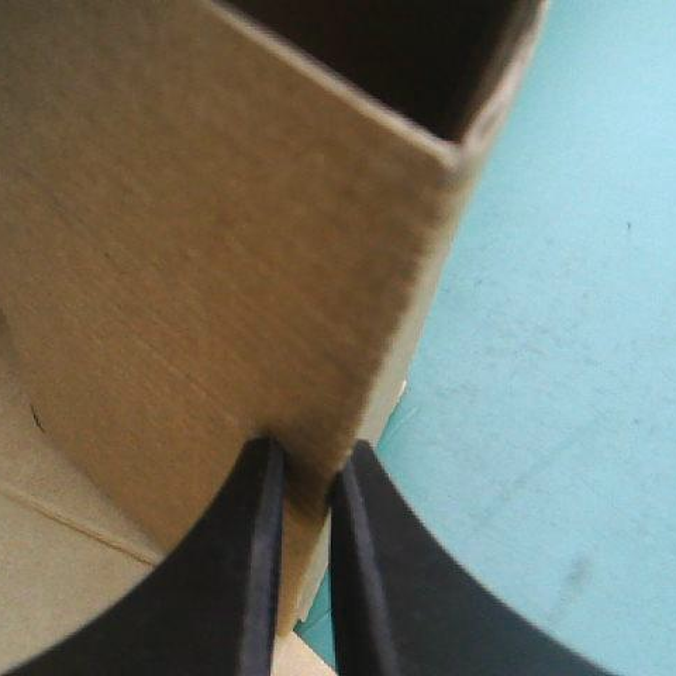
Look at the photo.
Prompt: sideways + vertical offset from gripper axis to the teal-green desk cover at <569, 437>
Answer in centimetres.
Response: Right 9.4 cm, down 5.9 cm

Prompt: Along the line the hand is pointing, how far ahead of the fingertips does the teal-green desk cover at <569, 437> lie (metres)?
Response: Roughly 0.113 m

